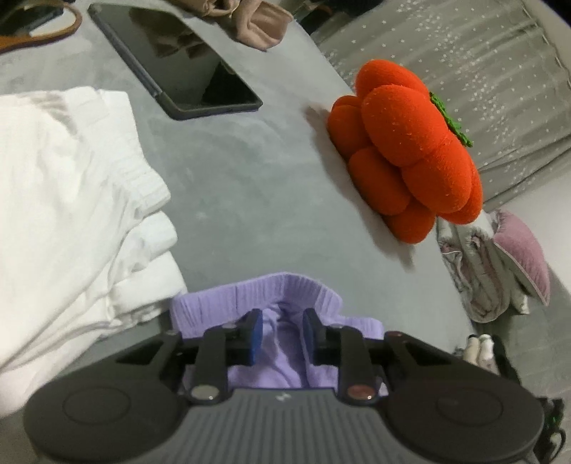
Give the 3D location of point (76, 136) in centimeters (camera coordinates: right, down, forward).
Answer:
(-11.7, -6.5, 10.7)

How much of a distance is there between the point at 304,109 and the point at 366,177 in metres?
0.175

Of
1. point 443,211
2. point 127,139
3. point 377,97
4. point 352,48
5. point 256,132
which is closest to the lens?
point 127,139

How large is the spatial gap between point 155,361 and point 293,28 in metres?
1.453

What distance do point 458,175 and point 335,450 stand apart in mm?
431

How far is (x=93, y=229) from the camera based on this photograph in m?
0.104

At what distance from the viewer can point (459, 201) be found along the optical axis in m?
0.362

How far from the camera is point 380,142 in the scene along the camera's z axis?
368mm

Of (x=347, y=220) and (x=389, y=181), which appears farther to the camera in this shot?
(x=389, y=181)

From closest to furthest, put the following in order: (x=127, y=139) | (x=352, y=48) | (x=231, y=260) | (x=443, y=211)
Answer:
(x=127, y=139) < (x=231, y=260) < (x=443, y=211) < (x=352, y=48)

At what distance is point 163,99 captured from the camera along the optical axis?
0.189 m

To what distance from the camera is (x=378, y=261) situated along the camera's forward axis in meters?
0.387

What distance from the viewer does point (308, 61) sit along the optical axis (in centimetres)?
74.7

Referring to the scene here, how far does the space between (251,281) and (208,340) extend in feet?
0.258

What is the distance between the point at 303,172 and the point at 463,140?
320 millimetres

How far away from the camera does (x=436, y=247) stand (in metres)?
0.949

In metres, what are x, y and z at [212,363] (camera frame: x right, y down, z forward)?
(-0.021, 0.033, 0.073)

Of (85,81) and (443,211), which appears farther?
(443,211)

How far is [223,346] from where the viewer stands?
0.084 meters

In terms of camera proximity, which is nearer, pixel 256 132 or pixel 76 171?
pixel 76 171

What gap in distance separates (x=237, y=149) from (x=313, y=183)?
123 mm

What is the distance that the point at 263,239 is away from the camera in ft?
0.713

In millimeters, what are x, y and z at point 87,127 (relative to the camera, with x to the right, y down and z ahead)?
(-114, -72, 112)
